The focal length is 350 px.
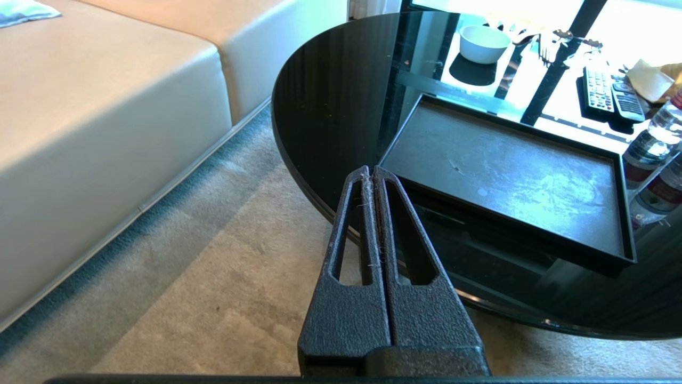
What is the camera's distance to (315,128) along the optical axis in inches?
23.51

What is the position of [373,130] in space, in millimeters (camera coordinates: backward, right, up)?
(-609, 57, 121)

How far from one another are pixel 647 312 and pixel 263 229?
2.720ft

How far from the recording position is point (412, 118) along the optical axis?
63.5 cm

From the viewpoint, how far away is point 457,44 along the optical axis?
883 mm

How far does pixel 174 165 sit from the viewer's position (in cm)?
89.4

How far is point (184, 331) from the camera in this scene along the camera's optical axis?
79.1cm

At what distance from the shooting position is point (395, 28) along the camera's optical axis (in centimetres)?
91.5

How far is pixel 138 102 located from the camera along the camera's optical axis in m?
0.720

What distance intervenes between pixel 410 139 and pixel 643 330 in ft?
1.292

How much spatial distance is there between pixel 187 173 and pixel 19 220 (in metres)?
0.407

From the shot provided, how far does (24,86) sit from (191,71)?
0.313 metres

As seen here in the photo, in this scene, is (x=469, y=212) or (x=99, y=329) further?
(x=99, y=329)

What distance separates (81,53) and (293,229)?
0.651 m

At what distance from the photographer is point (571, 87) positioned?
769 mm

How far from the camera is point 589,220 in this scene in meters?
0.494

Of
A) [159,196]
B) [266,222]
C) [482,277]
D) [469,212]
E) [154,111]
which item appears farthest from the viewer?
[266,222]

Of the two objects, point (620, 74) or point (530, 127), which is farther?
point (620, 74)

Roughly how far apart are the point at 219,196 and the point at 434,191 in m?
0.763

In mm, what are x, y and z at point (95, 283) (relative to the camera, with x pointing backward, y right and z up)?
(-860, -610, -206)

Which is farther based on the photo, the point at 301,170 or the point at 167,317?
the point at 167,317

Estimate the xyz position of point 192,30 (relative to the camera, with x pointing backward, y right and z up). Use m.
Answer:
(-0.918, -0.396, 0.454)

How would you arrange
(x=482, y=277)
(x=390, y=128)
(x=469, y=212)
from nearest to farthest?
(x=482, y=277)
(x=469, y=212)
(x=390, y=128)
